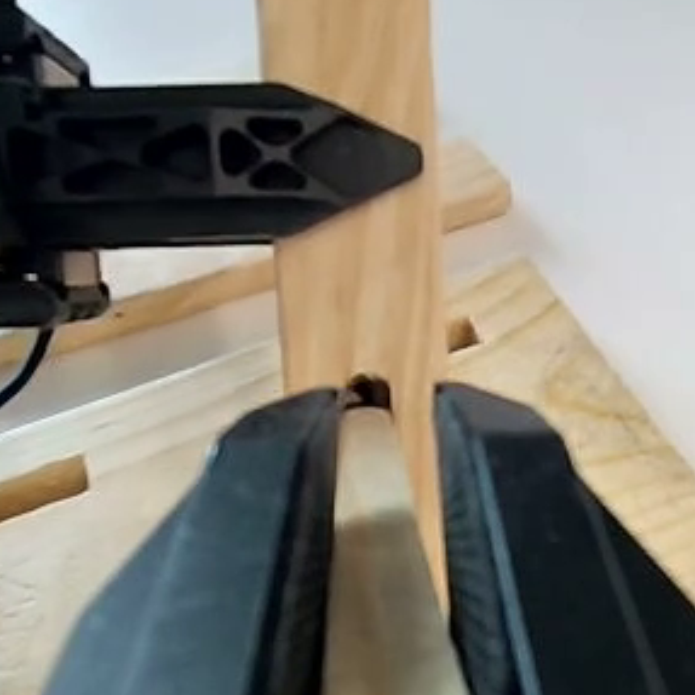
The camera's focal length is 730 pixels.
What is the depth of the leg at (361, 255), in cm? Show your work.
True size ≈ 3.3 cm
Edge pixels: (276, 260), (438, 251)
Apparent size = √((438 − 276)² + (260 − 251)²) = 162 px
Distance from the camera = focal length × true size ÷ apparent size = 730 × 3.3 ÷ 162 = 14.9 cm
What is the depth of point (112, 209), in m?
0.138
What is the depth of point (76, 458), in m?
0.231
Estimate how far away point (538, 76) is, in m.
0.373
